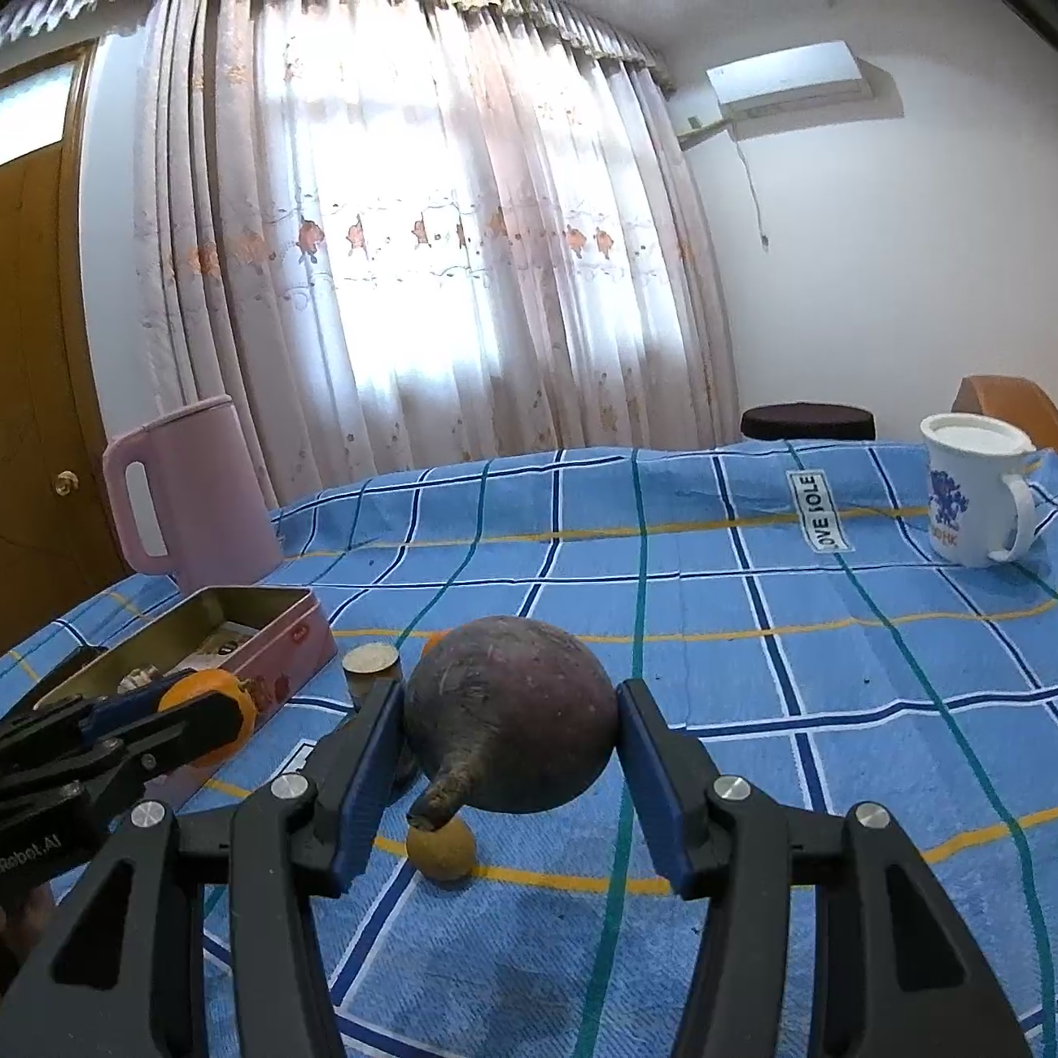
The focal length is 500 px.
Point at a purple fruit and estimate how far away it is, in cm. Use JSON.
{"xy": [513, 725], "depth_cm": 9.4}
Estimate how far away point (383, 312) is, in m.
1.19
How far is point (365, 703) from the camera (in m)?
0.10
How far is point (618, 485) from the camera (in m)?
0.44
